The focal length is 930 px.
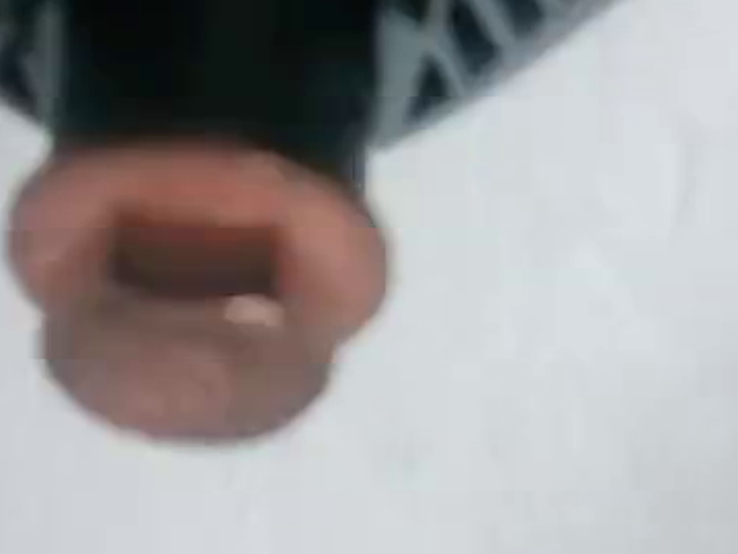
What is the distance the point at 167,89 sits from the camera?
103 mm

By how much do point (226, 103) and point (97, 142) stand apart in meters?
0.01

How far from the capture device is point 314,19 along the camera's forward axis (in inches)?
4.35

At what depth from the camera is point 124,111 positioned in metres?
0.10

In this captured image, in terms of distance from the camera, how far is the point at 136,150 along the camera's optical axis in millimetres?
101

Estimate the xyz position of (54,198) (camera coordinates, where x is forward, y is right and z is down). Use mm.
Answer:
(104, -34, -9)

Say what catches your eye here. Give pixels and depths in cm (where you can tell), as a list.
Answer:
- black sleeve (222, 7): 10.7 cm
- bolt (201, 296)

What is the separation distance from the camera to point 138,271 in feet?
0.34

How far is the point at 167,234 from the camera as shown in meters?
0.10

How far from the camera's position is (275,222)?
10.3 centimetres

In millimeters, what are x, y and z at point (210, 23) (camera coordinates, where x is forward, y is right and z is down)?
(106, -18, -28)

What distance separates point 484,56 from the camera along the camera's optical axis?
0.381ft
